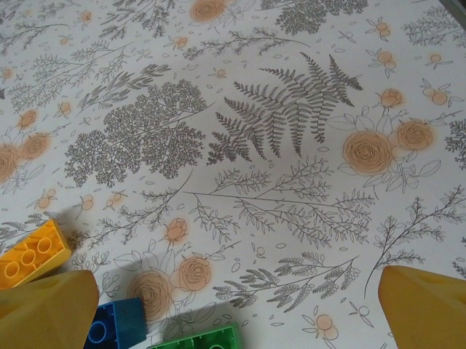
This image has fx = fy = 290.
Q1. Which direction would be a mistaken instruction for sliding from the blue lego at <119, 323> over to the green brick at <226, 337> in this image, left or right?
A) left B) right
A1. A)

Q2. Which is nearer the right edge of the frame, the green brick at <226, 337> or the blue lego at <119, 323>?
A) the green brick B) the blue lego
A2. A)

